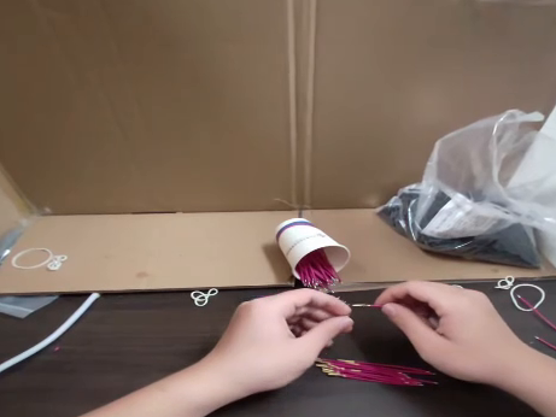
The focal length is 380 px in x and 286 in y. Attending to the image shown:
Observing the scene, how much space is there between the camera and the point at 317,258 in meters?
0.467

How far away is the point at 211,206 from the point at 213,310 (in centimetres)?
23.4

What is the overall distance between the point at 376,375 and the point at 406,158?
0.393 metres

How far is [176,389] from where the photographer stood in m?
0.256

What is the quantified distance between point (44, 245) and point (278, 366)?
424 millimetres

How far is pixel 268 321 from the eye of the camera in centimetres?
29.0

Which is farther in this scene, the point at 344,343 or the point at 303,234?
the point at 303,234

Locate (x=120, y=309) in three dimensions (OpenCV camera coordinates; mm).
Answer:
(-181, 152, 434)

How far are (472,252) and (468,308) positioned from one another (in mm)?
196

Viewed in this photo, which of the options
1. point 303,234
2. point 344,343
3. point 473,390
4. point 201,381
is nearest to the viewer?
point 201,381

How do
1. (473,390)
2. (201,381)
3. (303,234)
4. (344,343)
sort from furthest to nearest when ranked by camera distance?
(303,234) > (344,343) > (473,390) > (201,381)

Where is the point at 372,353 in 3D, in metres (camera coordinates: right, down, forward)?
(0.096, 0.192, 0.351)

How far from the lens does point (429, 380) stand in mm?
315

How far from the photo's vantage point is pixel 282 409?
29.4 centimetres

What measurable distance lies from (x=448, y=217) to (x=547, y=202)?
0.518ft

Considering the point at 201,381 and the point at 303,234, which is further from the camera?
the point at 303,234

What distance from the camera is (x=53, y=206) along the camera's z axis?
609 mm

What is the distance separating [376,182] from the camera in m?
0.586

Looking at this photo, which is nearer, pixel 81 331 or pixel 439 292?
pixel 439 292

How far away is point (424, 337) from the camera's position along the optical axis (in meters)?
0.293

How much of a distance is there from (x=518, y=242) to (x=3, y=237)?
2.238 feet

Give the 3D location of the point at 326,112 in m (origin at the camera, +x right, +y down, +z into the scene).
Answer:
(0.062, -0.147, 0.510)

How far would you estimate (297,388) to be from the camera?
31.4cm
